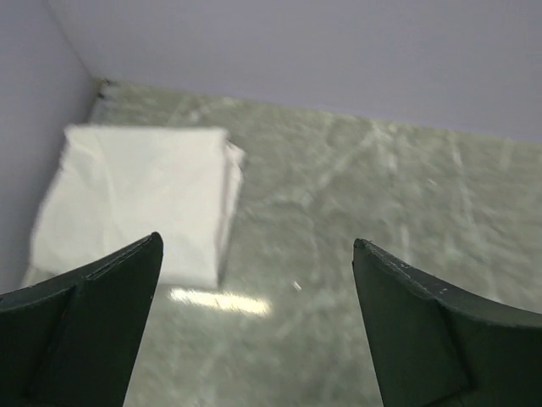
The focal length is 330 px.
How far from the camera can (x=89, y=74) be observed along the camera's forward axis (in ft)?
1.719

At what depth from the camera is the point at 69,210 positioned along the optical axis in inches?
16.58

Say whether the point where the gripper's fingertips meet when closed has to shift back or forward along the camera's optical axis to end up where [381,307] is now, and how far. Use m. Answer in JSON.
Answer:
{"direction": "back", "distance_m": 0.038}

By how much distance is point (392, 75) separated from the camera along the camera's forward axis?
0.439 meters

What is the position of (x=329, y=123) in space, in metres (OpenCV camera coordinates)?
(0.092, -0.128, 0.515)

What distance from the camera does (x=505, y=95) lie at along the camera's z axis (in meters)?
0.436

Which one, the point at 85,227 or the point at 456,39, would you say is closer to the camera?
the point at 456,39

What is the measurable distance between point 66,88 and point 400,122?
50.3 centimetres

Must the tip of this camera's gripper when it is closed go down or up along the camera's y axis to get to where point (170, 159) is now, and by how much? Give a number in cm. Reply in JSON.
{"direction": "up", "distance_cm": 8.0}

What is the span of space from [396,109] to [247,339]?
38.8 centimetres

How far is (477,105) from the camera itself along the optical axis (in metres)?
0.462

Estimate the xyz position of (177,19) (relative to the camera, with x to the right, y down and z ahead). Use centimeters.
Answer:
(-11.5, -23.2, 41.0)

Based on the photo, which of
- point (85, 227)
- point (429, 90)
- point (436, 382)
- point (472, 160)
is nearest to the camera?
point (436, 382)

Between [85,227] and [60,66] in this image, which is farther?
[60,66]

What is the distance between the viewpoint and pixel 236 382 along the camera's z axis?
38.7 centimetres

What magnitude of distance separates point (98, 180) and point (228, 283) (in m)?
0.220

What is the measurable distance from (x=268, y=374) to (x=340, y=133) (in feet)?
1.150

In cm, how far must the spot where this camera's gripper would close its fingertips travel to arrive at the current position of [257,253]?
29.6

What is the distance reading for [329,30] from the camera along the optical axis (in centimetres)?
39.0

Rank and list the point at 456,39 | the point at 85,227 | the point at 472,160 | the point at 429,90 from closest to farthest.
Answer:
the point at 456,39, the point at 85,227, the point at 429,90, the point at 472,160

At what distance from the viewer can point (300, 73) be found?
0.463 metres

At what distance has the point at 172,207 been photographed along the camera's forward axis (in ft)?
1.419

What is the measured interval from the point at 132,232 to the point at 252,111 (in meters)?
0.255

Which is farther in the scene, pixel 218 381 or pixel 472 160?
pixel 472 160

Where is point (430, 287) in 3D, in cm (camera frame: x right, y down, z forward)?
(4.3, 2.2, 8.8)

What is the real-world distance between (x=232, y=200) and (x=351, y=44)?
0.251m

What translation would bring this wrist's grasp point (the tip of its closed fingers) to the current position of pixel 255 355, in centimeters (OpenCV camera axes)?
(-1.1, 16.3, 24.8)
